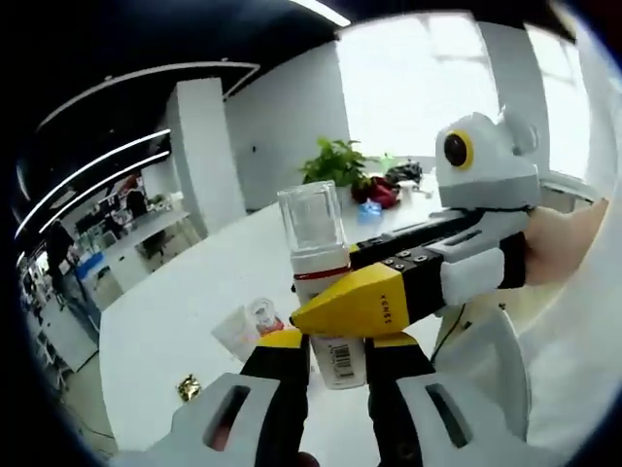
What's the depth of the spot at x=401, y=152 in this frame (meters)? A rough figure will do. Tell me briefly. 2.0 m, roughly.
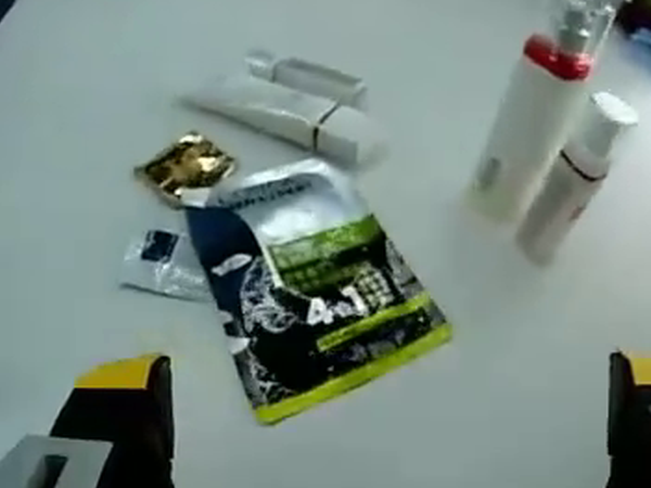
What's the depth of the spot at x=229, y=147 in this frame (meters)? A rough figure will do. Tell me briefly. 0.3 m, roughly.
